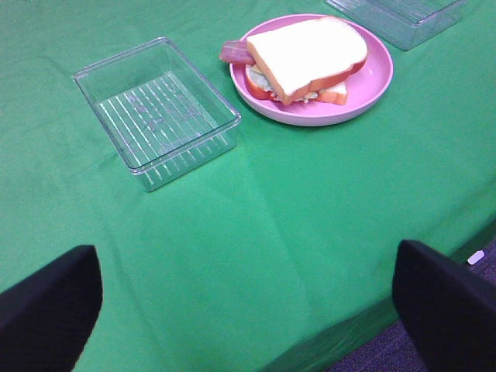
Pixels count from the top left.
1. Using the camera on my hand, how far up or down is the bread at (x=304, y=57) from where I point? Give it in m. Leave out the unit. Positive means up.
0.033
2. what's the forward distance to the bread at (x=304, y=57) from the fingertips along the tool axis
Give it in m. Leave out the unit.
0.393
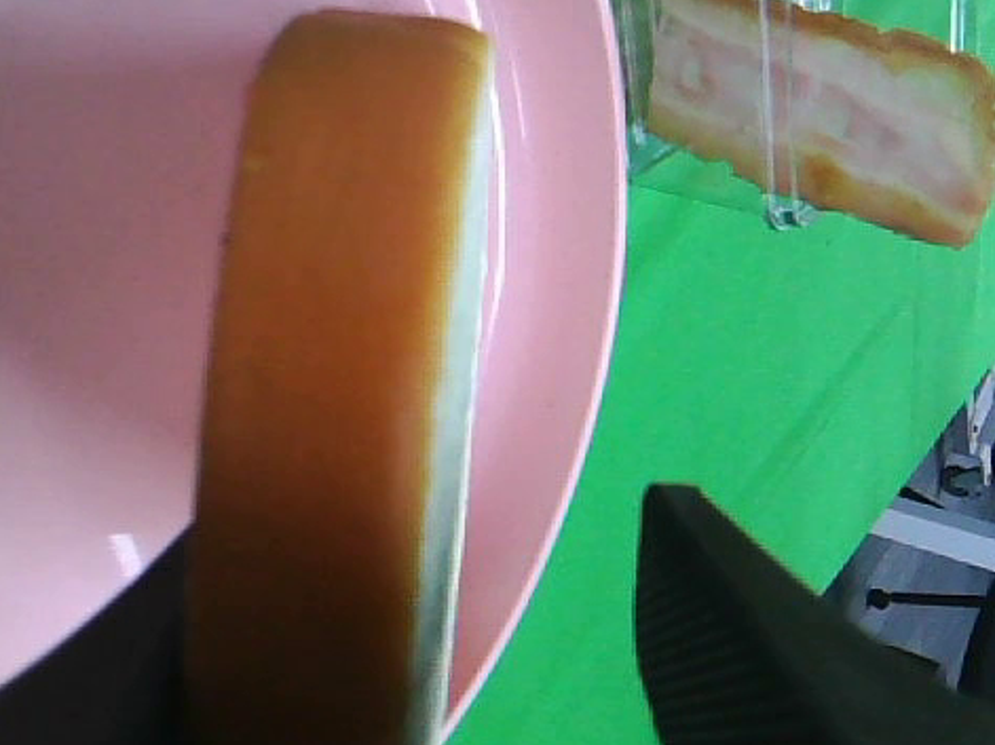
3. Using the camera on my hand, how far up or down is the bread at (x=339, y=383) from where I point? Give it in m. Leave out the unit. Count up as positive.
0.041
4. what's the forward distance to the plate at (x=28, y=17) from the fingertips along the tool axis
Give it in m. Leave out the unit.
0.051
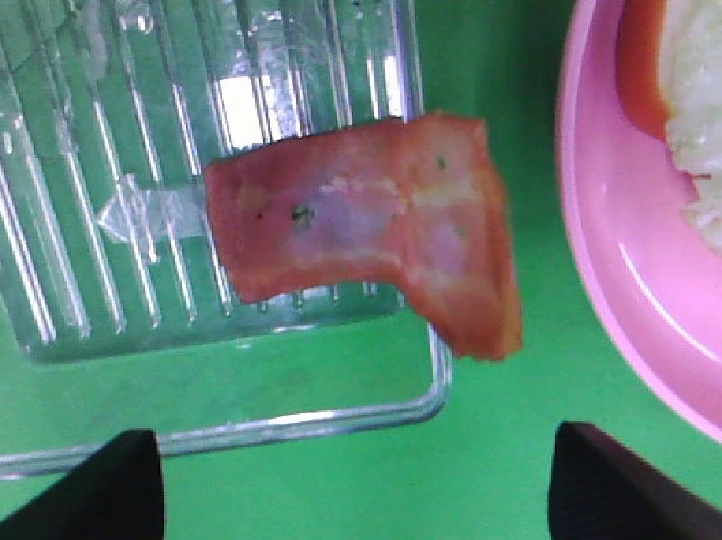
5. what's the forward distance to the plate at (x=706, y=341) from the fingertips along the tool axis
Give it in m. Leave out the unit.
0.077
